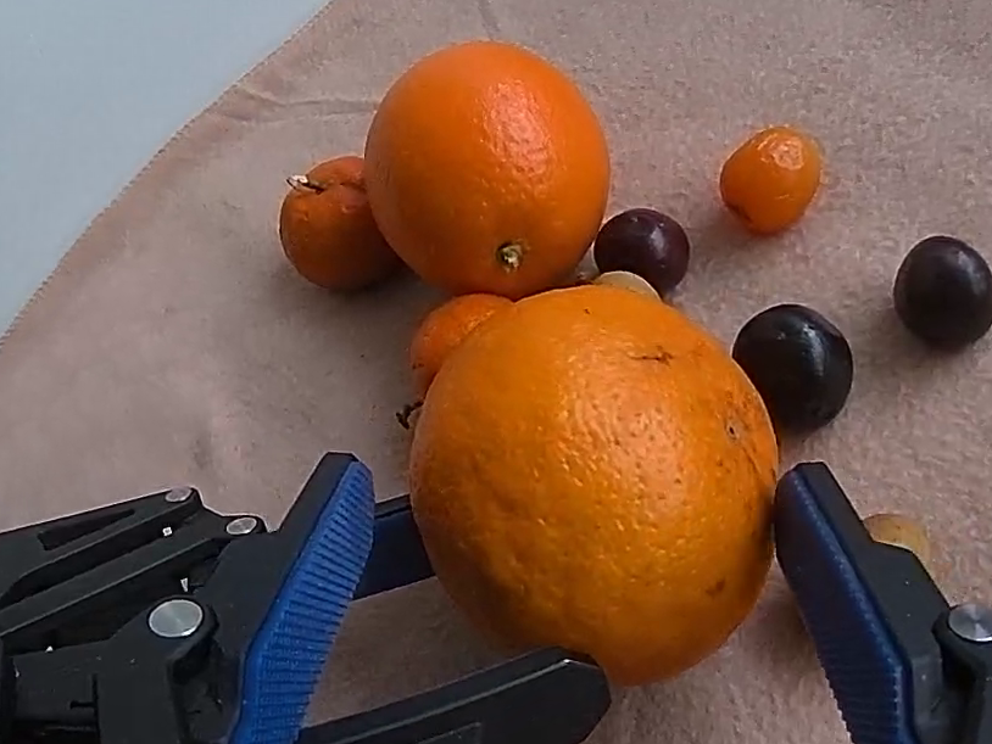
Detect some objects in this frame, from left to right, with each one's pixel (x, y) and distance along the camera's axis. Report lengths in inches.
- dark purple grape: [648, 244]; 7.2 in
- dark purple grape: [800, 363]; 5.9 in

